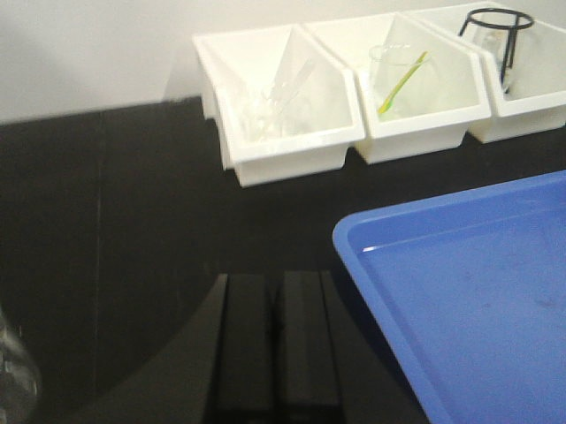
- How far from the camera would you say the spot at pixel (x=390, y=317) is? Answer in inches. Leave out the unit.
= 13.1
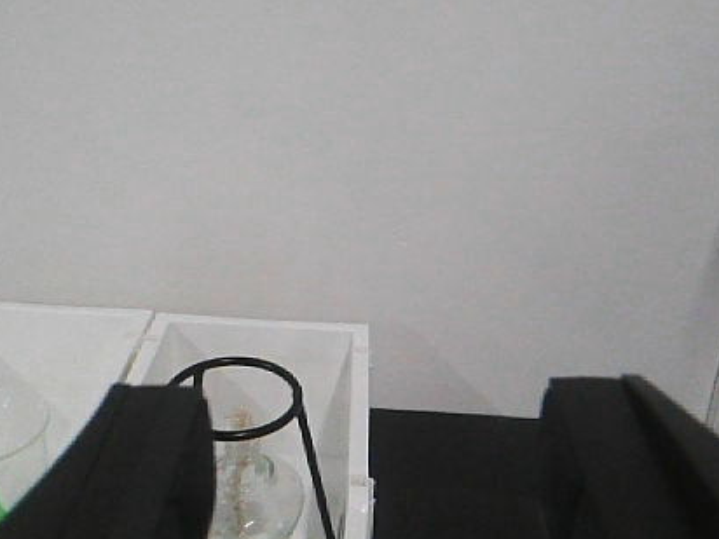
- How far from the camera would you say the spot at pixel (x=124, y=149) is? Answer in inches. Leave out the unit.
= 25.5
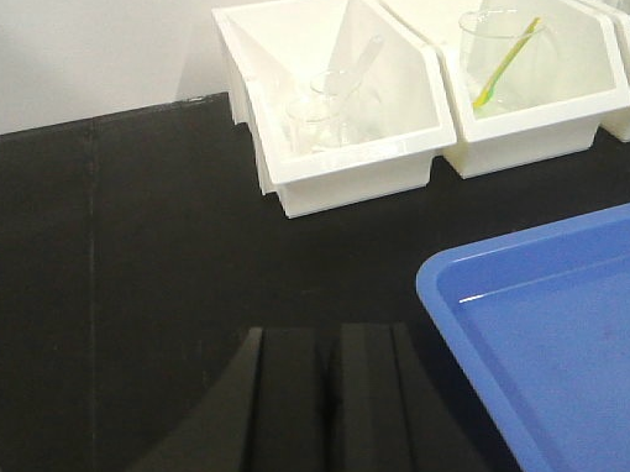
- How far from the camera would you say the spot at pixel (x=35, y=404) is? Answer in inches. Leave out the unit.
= 15.4
